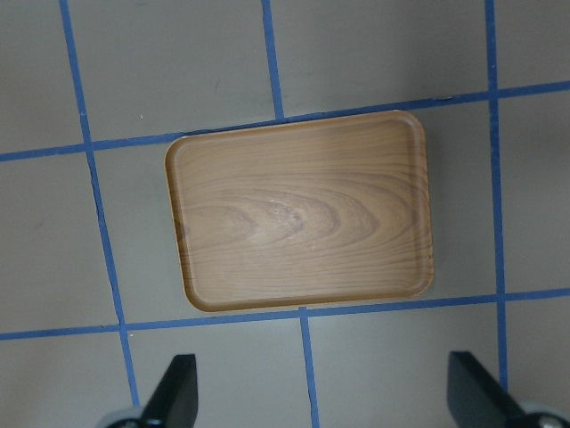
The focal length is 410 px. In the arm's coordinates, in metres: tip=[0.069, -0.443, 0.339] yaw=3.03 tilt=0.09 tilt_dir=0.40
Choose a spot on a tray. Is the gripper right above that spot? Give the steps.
Tray: pixel (301, 213)
Where the gripper would land: (319, 220)
Error right in the picture ≈ -0.022 m
Error up in the picture ≈ 0.009 m
Picture right, in the arm's axes = (cos(yaw), sin(yaw)) = (cos(3.03), sin(3.03)) = (-0.994, 0.111)
Picture up, in the arm's axes = (-sin(yaw), cos(yaw)) = (-0.111, -0.994)
Move = error right × picture right + error up × picture up = -0.022 × (-0.994, 0.111) + 0.009 × (-0.111, -0.994) = (0.021, -0.011) m
Target = tip + move = (0.069, -0.443) + (0.021, -0.011) = (0.090, -0.454) m
Distance to move = √(0.021² + (-0.011)²) = 0.024 m
Lined up (within 0.02 m)? 0.024 ≥ 0.02, so no
